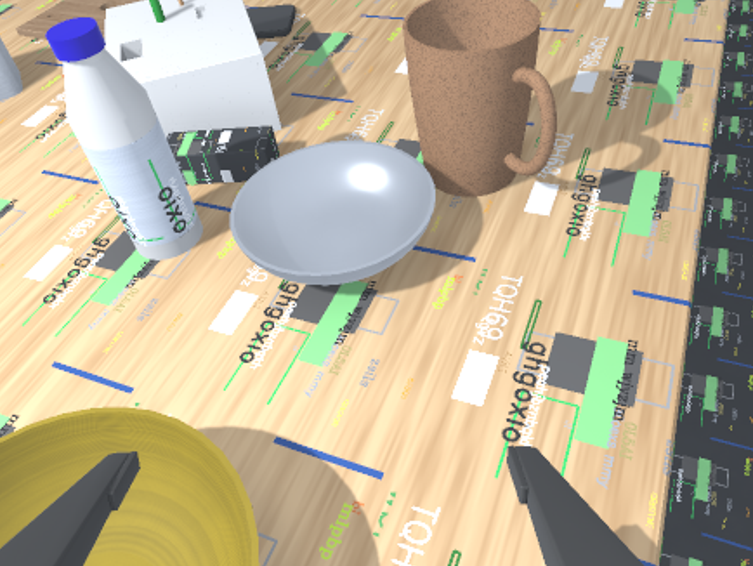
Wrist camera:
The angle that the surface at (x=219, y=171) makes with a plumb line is 0°.
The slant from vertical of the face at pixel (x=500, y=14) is 2°.
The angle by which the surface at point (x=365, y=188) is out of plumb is 55°.
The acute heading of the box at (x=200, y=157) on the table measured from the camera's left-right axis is 3°.
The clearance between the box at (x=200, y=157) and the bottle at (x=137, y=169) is 1.5 inches.
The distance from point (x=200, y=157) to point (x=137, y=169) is 4.0 inches.
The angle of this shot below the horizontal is 46°.
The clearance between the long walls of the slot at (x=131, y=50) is 0.7 inches.
